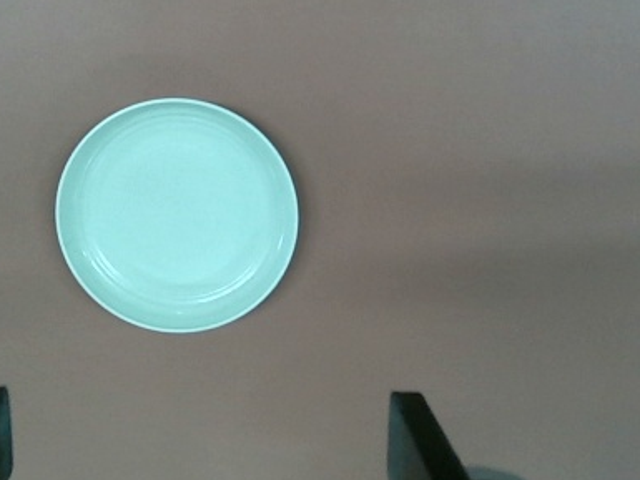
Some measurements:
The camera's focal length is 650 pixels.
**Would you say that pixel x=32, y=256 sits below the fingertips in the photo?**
No.

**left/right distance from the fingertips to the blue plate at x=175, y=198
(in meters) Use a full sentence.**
For the fingers to line up with the blue plate at x=175, y=198, the hand should shift 0.047 m to the left.

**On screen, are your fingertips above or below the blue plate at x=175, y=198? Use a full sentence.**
The fingertips appear below the blue plate at x=175, y=198 in the image.

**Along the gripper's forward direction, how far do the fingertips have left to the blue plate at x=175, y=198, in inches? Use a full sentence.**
The approach depth from the fingertips to the blue plate at x=175, y=198 is about 15.0 in.

